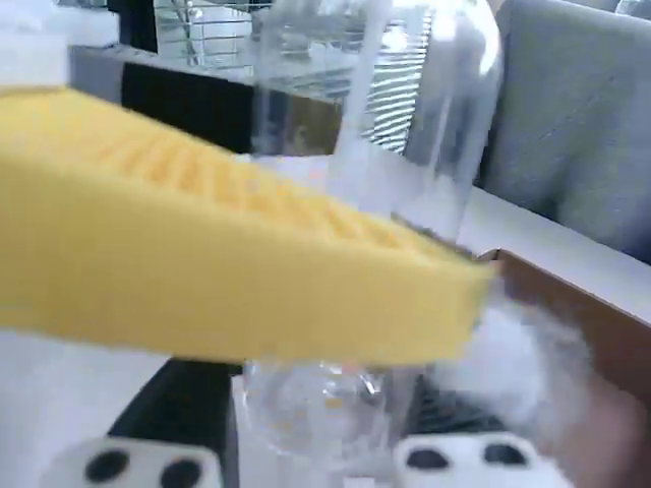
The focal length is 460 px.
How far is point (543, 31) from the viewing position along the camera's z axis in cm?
46.5

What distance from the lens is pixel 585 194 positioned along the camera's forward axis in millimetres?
465

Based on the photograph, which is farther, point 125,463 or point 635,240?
point 635,240

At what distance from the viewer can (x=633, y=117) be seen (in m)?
0.411

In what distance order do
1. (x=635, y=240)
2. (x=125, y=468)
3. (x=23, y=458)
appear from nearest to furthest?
(x=125, y=468) < (x=23, y=458) < (x=635, y=240)

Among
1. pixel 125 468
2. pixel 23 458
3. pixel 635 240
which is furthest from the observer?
pixel 635 240

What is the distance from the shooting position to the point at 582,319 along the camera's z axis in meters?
0.305

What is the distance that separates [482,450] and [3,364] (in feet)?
1.062

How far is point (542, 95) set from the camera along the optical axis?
47.6 cm

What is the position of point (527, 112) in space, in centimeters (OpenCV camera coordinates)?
(20.6, -14.2, 49.4)

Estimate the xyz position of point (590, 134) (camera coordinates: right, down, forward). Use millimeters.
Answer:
(246, -106, 445)

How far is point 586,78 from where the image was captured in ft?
1.430

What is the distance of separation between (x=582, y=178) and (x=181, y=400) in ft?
1.559

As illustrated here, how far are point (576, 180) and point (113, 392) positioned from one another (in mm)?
452

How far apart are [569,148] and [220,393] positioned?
0.471 m

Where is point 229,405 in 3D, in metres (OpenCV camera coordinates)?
(-0.022, 0.033, 0.094)

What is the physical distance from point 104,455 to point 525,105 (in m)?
0.520

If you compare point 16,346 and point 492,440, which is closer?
point 492,440

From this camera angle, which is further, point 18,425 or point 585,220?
point 585,220

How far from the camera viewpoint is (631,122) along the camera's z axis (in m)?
0.413

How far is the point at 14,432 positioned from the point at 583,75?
1.720ft

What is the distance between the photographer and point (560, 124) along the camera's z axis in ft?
1.532

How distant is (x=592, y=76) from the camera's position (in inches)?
16.96
